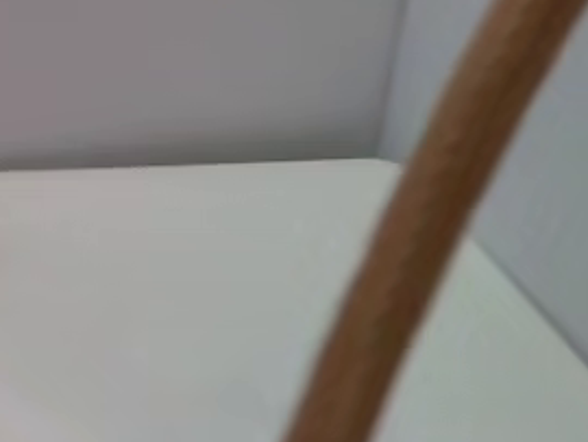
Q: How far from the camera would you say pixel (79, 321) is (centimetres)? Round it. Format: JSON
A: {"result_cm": 70}
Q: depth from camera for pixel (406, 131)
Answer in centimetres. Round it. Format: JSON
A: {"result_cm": 92}
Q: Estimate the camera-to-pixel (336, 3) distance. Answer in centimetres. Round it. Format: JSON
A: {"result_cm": 88}
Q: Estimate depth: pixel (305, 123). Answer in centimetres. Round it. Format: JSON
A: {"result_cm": 92}
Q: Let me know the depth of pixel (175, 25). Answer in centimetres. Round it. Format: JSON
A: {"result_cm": 84}
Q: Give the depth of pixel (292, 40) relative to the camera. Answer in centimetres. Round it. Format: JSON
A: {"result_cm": 88}
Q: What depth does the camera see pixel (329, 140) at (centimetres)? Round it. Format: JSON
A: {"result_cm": 93}
